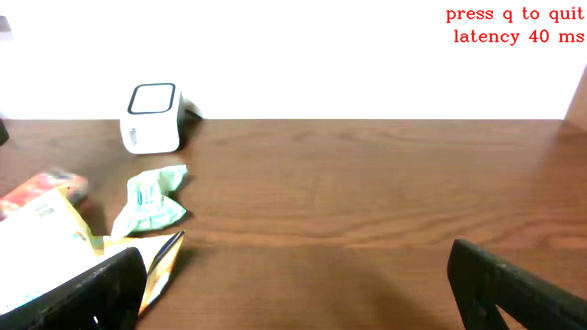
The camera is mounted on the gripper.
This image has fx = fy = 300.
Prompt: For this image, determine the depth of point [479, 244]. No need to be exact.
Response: 31 centimetres

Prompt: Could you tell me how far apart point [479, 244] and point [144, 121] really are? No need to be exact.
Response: 48 centimetres

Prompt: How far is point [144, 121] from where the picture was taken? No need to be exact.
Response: 46 centimetres

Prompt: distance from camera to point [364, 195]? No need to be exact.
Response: 38 centimetres

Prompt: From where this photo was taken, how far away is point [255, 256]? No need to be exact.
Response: 30 centimetres

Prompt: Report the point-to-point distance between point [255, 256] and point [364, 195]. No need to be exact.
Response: 16 centimetres

